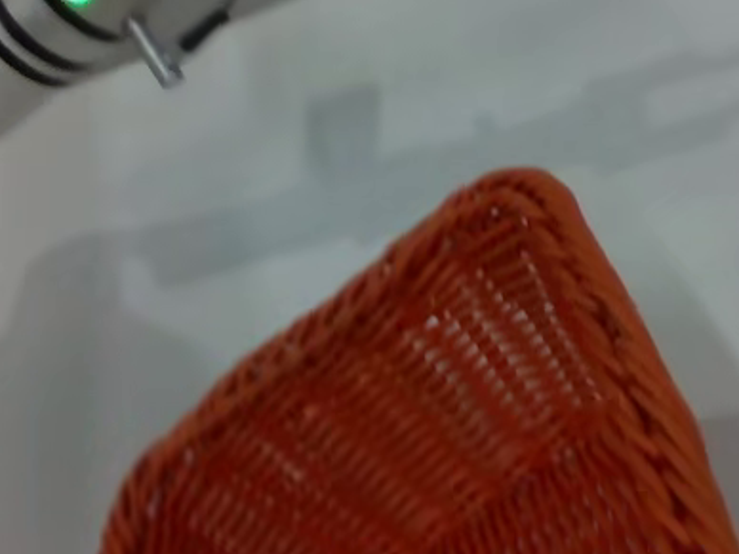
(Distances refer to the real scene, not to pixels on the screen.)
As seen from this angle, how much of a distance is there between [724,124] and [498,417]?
0.210 m

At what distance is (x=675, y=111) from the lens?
0.563m

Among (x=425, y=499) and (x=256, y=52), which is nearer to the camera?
(x=425, y=499)

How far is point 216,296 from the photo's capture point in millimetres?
587

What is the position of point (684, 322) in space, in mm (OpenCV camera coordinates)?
(127, 19, 458)

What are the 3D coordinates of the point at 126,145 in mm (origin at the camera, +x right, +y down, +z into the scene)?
(-149, -81, 735)

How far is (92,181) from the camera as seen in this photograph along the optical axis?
71.5 cm

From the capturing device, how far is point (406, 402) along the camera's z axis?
422mm

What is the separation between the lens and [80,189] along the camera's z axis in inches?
28.09

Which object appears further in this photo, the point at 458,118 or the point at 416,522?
the point at 458,118

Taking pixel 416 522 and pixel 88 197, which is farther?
pixel 88 197

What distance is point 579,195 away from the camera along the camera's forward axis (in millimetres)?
542

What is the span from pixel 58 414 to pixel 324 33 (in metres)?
0.317

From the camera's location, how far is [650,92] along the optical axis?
0.581 m

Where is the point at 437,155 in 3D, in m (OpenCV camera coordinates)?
(0.036, -0.065, 0.609)

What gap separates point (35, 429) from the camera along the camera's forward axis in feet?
1.836

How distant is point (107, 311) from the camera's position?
24.05 inches

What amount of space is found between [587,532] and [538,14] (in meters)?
0.379

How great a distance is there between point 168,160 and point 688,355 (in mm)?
368

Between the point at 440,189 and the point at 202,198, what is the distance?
14.8cm

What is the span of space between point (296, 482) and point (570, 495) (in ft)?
0.324
